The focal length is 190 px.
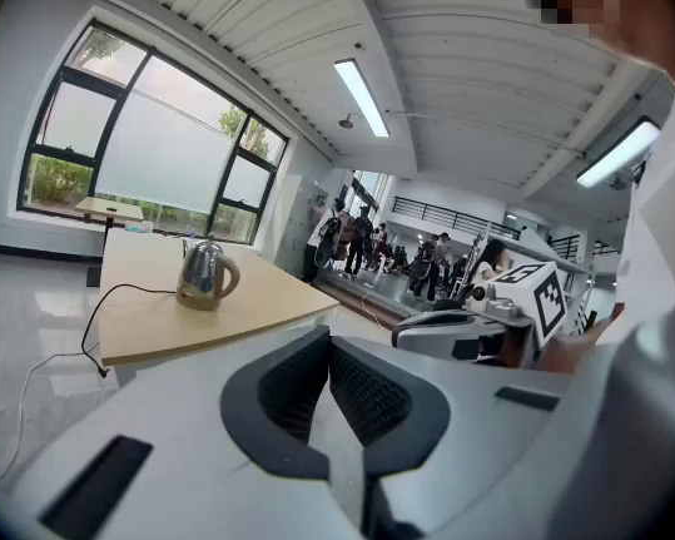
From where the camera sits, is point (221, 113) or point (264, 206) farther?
point (264, 206)

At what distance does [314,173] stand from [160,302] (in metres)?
3.836

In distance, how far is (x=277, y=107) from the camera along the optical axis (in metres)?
2.173

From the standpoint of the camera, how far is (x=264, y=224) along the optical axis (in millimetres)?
3208

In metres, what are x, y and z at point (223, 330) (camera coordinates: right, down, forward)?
(-0.331, 0.184, 0.497)

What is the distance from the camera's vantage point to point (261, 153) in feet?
9.062

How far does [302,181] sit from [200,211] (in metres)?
1.694

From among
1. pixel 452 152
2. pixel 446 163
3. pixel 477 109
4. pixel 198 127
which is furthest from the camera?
pixel 446 163

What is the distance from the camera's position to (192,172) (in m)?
1.992

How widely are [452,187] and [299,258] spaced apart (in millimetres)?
3201

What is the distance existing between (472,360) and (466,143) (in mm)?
3076

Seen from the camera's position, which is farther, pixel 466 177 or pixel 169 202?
pixel 466 177

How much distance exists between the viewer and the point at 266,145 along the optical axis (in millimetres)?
2772

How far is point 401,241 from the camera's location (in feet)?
18.686

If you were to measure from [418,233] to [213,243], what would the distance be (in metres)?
5.731

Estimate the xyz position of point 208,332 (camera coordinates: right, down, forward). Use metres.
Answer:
(-0.355, 0.183, 0.456)

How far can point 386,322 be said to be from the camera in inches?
118.11

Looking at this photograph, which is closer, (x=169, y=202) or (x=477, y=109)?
(x=477, y=109)

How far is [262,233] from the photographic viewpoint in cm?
323.0

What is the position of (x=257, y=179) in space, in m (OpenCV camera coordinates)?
(-1.407, -1.569, 2.911)

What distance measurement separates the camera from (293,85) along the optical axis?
184.1 cm

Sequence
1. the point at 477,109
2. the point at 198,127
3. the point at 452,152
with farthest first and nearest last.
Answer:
the point at 452,152 > the point at 198,127 > the point at 477,109

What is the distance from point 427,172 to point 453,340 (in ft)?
12.533
